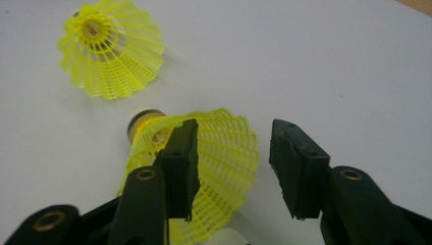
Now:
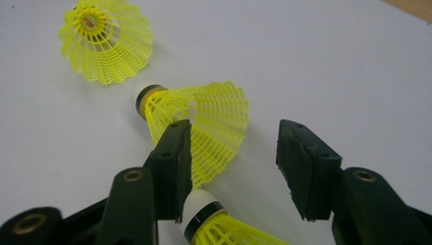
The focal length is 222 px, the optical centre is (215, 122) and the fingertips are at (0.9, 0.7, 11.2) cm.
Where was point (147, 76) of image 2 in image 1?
[156, 89]
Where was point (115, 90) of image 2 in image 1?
[121, 106]
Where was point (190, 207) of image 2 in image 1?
out of view
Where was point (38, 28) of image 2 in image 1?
[35, 35]
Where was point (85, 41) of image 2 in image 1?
[87, 50]
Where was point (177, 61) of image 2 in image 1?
[190, 73]
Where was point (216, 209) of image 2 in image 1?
out of view
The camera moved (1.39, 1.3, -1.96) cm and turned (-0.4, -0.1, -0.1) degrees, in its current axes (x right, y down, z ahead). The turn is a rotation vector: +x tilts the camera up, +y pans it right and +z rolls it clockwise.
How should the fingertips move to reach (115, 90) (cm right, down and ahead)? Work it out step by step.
In image 1: (121, 106)
Lens distortion: small
Corrected for the turn = (121, 106) rotated by (0.4, 0.1, 0.1) degrees = (121, 104)
Parallax in y = 104 - 90 = 14 px
Pixels from centre = 104 - 122 = -18 px
Depth = (focal length × move down - pixels from centre × move ahead) / parallax = (222 × 1.3 - (-18) × (-1.96)) / 14 = (288.6 - 35.28) / 14 = 253.32 / 14 = 18.1 cm
Right of the camera = (x - centre x) × depth / focal length = (115 - 215) × 18.1 / 222 = -8.2 cm
Down from the camera = (y - centre y) × depth / focal length = (90 - 122) × 18.1 / 222 = -2.6 cm
Offset = (right, down, depth) - fingertips = (-8.2, -2.6, 18.1) - (0.9, 0.7, 11.2) = (-9.1, -3.3, 6.9) cm
Between the fingers? no
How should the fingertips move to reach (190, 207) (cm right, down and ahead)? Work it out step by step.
In image 1: out of view, so can't triangulate
Estimated depth ≈ 12.0 cm
Right of the camera = (x - centre x) × depth / focal length = (190 - 215) × 12.0 / 222 = -1.4 cm
Down from the camera = (y - centre y) × depth / focal length = (207 - 122) × 12.0 / 222 = 4.6 cm
Offset = (right, down, depth) - fingertips = (-1.4, 4.6, 12.0) - (0.9, 0.7, 11.2) = (-2.3, 3.9, 0.8) cm
Between the fingers? no
